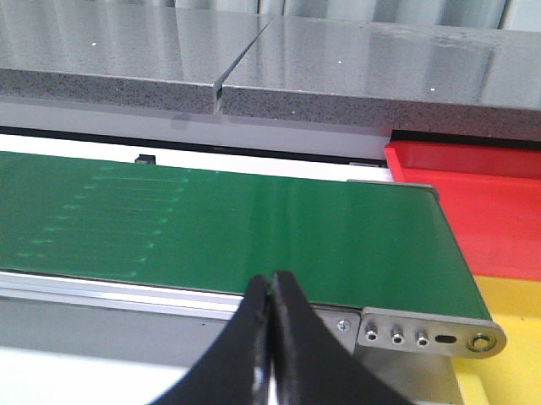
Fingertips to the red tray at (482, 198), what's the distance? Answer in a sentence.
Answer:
Measured at the fingertips, my distance to the red tray at (482, 198) is 44 cm.
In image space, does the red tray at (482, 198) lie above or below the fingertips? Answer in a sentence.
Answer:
In the shot, the red tray at (482, 198) is above the fingertips.
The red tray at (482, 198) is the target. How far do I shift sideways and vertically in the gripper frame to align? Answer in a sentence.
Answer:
The in-plane displacement from the gripper axis to the red tray at (482, 198) amounts to 24 cm right and 11 cm down.
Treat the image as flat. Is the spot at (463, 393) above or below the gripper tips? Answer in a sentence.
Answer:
The spot at (463, 393) appears below the gripper tips in the image.
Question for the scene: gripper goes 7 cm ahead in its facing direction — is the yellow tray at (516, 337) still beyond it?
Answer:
yep
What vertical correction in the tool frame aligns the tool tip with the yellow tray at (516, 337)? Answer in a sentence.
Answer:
In the end effector frame, the vertical misalignment between the approach axis and the yellow tray at (516, 337) is 14 cm down.
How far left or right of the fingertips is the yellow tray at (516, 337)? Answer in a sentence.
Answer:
The lateral offset of the yellow tray at (516, 337) from the gripper fingertips is 18 cm right.
